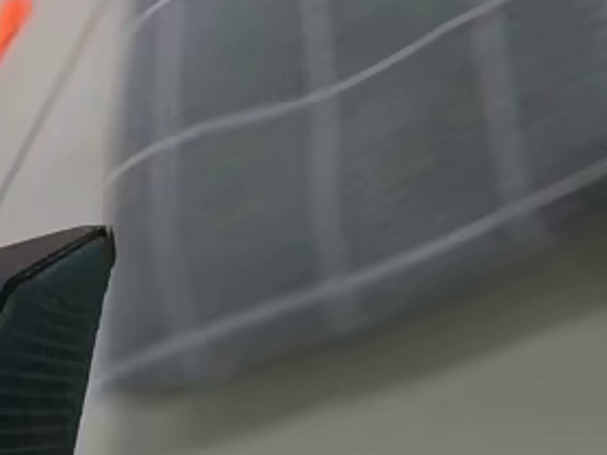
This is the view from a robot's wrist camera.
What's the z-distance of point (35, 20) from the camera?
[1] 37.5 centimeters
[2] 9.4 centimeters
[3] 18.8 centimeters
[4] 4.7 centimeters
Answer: 1
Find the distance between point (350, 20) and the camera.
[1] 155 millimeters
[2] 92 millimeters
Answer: 1
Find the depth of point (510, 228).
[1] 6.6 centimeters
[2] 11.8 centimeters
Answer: 2
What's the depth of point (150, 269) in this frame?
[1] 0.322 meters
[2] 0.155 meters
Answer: 2
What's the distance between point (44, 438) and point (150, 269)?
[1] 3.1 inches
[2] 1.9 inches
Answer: 1
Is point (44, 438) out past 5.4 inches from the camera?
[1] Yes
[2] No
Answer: 2
